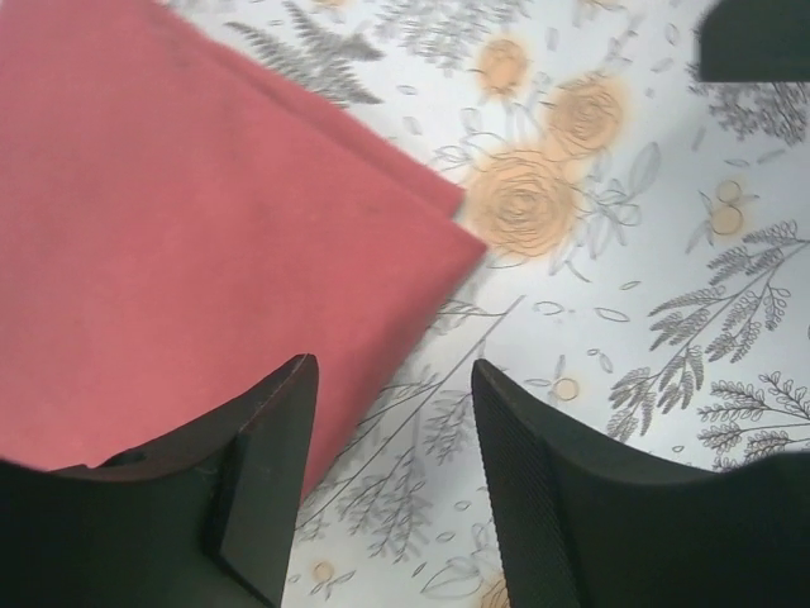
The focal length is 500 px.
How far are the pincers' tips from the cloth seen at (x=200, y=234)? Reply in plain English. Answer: 10.2 centimeters.
